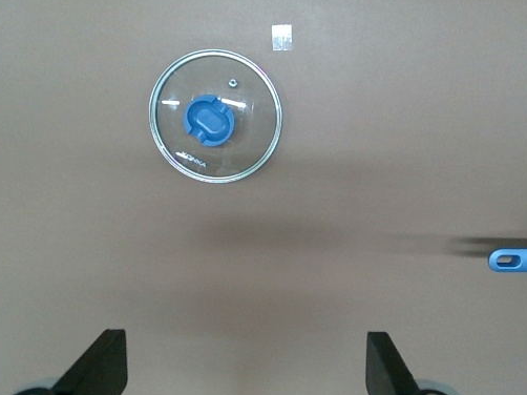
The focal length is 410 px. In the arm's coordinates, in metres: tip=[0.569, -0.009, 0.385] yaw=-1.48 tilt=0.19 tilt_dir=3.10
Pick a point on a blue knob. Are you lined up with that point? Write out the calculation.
Blue knob: pixel (209, 117)
Spot straight below the gripper: (273, 151)
Error right in the image ~ -0.074 m
Error up in the image ~ 0.053 m
Image right, in the arm's axes = (cos(yaw), sin(yaw)) = (cos(-1.48), sin(-1.48)) = (0.091, -0.996)
Image up, in the arm's axes = (-sin(yaw), cos(yaw)) = (0.996, 0.091)
Move = error right * image right + error up * image up = -0.074 * (0.091, -0.996) + 0.053 * (0.996, 0.091) = (0.046, 0.079) m
Target = tip + move = (0.569, -0.009) + (0.046, 0.079) = (0.615, 0.070) m
Distance to move = sqrt(0.046**2 + 0.079**2) = 0.091 m
Lined up (within 0.02 m)? 0.091 >= 0.02, so no
